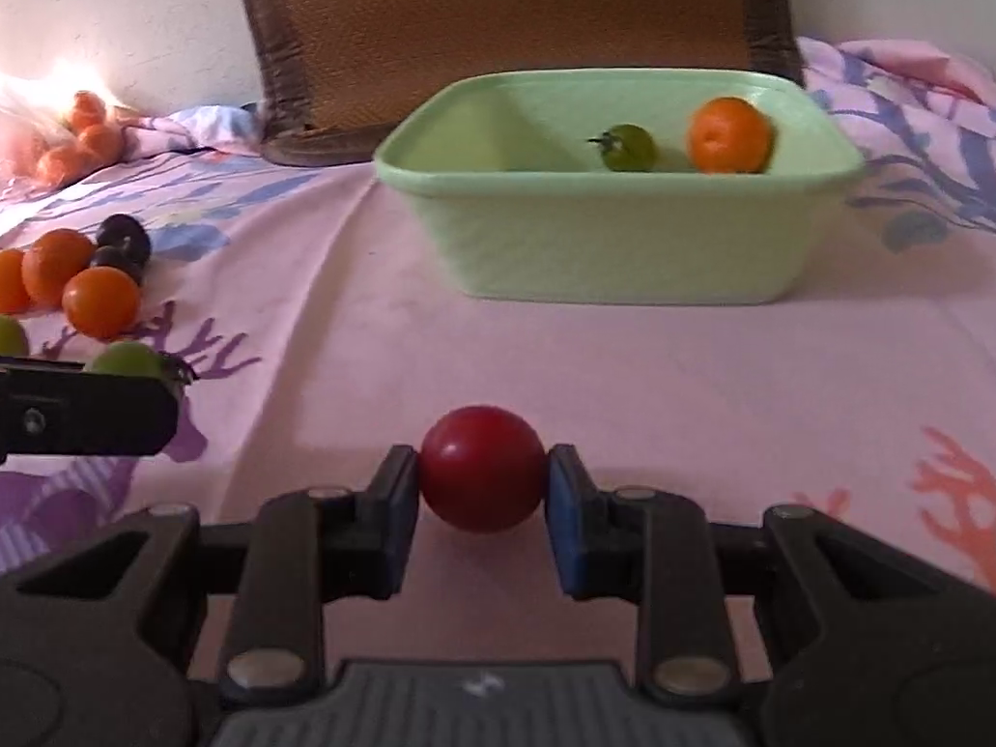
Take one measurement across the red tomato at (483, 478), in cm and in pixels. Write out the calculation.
Actual size ~ 2.4 cm
Opposite edges: (483, 406), (483, 532)
Size in pixels = 532 - 406 = 126 px
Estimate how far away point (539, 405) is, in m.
0.207
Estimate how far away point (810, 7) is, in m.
0.460
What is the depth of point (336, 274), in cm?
28.6
